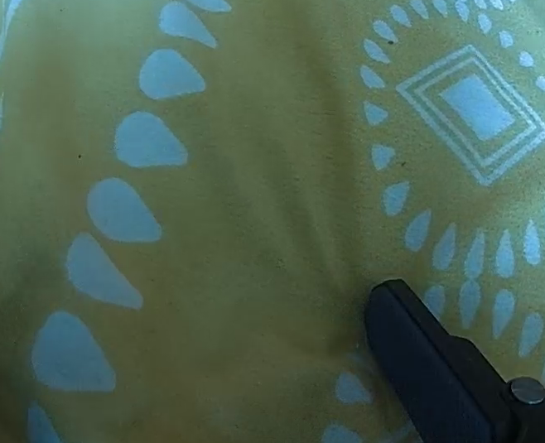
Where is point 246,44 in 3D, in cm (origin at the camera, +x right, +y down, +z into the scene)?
(-0.7, -5.4, 15.0)

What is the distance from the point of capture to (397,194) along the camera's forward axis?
0.453ft

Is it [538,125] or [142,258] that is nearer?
[142,258]

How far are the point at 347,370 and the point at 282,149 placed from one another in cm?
5.9

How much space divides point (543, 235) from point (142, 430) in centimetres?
12.3

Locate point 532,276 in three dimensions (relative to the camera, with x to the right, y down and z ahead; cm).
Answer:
(7.7, 1.8, 13.5)

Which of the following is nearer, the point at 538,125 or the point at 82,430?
the point at 82,430

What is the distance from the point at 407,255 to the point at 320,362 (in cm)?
3.6

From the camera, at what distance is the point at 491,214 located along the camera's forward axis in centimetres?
14.1

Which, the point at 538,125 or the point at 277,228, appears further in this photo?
the point at 538,125

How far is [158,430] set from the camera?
10.4cm

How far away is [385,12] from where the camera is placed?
6.68 inches

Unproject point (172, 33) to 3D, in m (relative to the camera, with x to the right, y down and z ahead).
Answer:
(-0.030, -0.058, 0.147)

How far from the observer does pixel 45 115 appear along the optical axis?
0.127 m

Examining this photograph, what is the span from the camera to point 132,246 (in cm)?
11.8

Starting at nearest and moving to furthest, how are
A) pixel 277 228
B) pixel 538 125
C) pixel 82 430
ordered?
pixel 82 430 < pixel 277 228 < pixel 538 125

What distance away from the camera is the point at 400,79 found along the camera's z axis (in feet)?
0.513

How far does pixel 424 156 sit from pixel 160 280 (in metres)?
0.082

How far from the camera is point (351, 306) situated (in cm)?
12.5

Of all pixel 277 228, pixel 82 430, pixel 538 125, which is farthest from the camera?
pixel 538 125

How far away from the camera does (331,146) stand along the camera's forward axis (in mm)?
139

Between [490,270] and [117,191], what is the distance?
10.4 cm

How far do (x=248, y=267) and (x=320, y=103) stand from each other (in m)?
0.053
